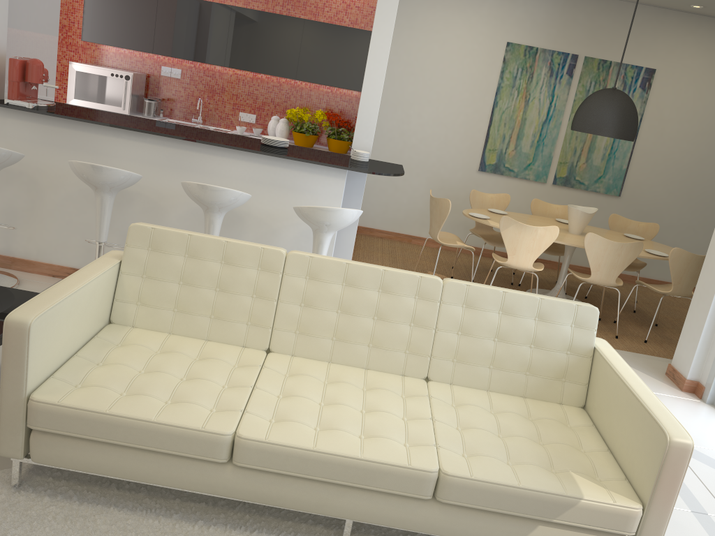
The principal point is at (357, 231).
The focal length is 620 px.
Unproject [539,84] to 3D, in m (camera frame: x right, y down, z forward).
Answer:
(2.10, -1.70, 7.14)

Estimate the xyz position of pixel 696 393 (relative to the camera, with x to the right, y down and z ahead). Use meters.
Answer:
(2.51, 1.20, 4.58)

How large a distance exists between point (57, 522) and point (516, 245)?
4110 millimetres

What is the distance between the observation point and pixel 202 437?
2.30 metres

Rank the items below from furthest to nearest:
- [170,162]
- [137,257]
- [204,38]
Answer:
[204,38] → [170,162] → [137,257]

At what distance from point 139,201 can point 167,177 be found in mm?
276

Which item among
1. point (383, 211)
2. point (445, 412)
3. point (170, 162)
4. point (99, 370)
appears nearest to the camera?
point (99, 370)

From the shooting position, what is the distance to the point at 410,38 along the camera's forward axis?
23.3 ft

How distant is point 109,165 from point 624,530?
3.80m

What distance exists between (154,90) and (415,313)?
18.0 feet

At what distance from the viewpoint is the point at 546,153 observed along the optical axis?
7317 millimetres

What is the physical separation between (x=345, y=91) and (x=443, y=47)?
1.23 metres

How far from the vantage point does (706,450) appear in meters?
3.77

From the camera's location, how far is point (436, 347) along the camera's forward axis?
3.01 metres

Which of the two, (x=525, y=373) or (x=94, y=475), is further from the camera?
(x=525, y=373)

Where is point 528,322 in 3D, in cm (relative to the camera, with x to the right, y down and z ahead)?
(84, 45, 303)

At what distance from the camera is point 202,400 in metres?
2.49

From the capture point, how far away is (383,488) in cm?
232

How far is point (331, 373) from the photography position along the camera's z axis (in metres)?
2.91

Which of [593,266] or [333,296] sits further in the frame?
[593,266]

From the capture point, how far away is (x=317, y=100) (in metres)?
7.29

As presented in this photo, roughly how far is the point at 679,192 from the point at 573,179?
4.20 ft

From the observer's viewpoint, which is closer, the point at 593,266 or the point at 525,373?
the point at 525,373
